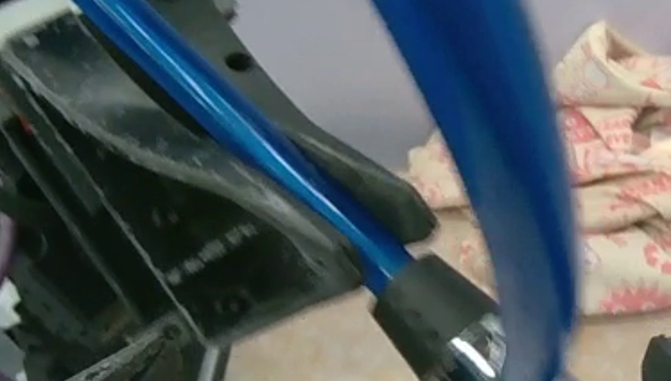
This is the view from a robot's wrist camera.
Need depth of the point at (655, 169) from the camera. About 56.7cm
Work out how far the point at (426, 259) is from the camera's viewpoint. About 16.7cm
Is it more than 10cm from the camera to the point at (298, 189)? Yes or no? Yes
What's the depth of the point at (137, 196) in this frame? About 21.8cm
